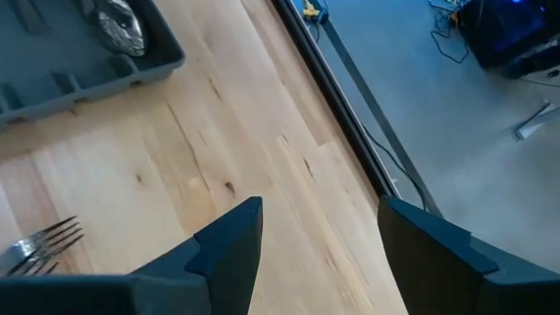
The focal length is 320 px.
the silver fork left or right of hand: left
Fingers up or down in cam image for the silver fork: down
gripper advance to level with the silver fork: 144 mm
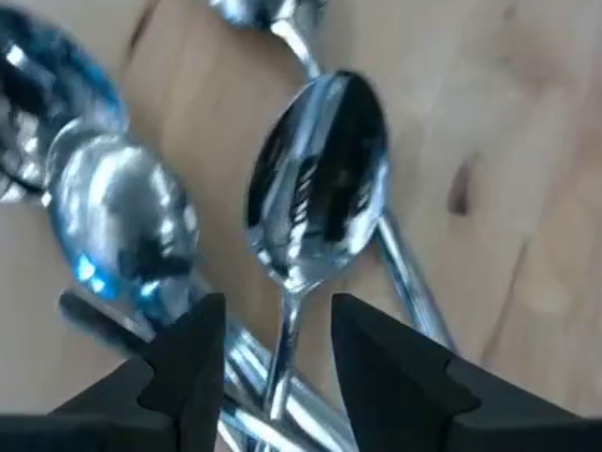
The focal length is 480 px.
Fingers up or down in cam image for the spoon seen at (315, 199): up
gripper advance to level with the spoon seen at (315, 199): 23 mm
